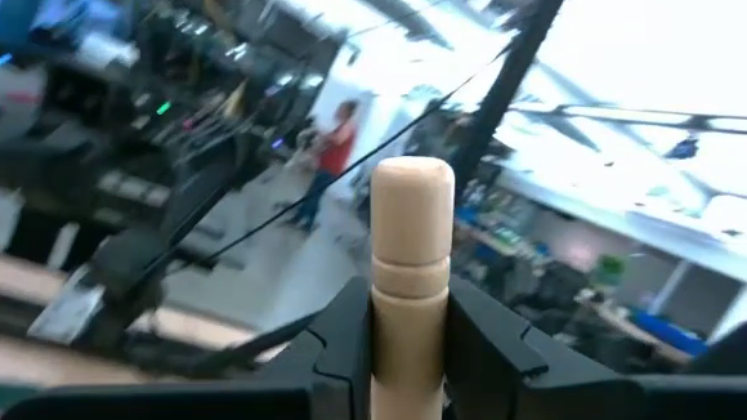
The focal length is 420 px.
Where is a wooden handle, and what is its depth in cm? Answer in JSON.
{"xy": [412, 181], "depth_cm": 8.3}
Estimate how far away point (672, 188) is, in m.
4.105
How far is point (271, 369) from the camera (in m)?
0.061
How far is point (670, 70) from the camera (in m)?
3.746
